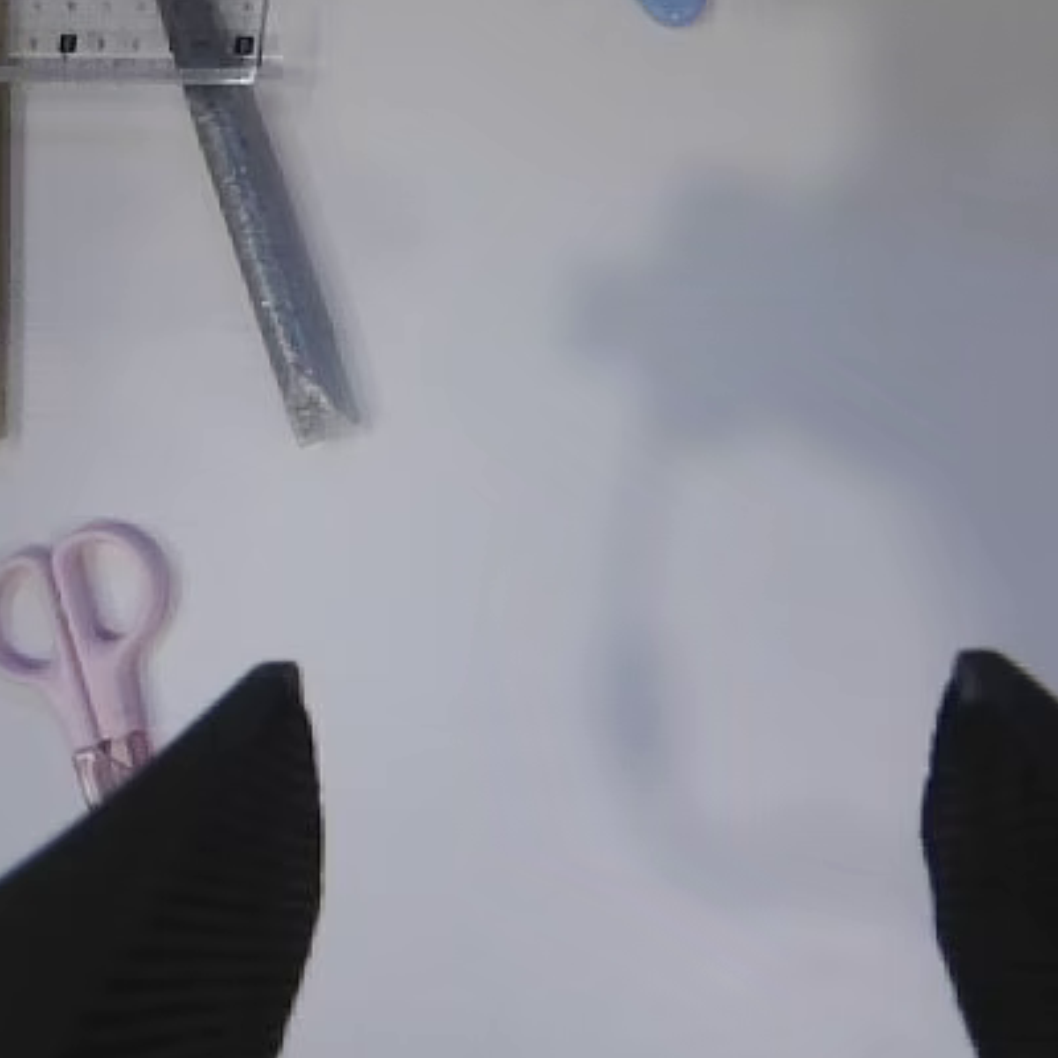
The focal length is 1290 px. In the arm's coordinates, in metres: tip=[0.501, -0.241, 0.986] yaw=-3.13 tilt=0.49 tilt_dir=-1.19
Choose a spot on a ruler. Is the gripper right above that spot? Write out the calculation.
Ruler: pixel (78, 27)
Where the gripper would land: (750, 547)
Gap right in the picture ≈ -0.181 m
Gap up in the picture ≈ 0.139 m
Picture right, in the arm's axes = (cos(yaw), sin(yaw)) = (cos(-3.13), sin(-3.13)) = (-1.000, -0.012)
Picture up, in the arm's axes = (-sin(yaw), cos(yaw)) = (0.012, -1.000)
Move = gap right × picture right + gap up × picture up = -0.181 × (-1.000, -0.012) + 0.139 × (0.012, -1.000) = (0.183, -0.137) m
Goal = tip + move = (0.501, -0.241) + (0.183, -0.137) = (0.684, -0.378) m
Distance to move = √(0.183² + (-0.137)²) = 0.229 m
Lined up (within 0.02 m)? 0.229 ≥ 0.02, so no
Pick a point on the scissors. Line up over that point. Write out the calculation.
Scissors: pixel (88, 675)
Where the gripper would land: (750, 547)
Gap right in the picture ≈ -0.172 m
Gap up in the picture ≈ -0.034 m
Picture right, in the arm's axes = (cos(yaw), sin(yaw)) = (cos(-3.13), sin(-3.13)) = (-1.000, -0.012)
Picture up, in the arm's axes = (-sin(yaw), cos(yaw)) = (0.012, -1.000)
Move = gap right × picture right + gap up × picture up = -0.172 × (-1.000, -0.012) + (-0.034) × (0.012, -1.000) = (0.172, 0.036) m
Goal = tip + move = (0.501, -0.241) + (0.172, 0.036) = (0.673, -0.205) m
Distance to move = √(0.172² + 0.036²) = 0.176 m
Already lined up (within 0.02 m)? 0.176 ≥ 0.02, so no
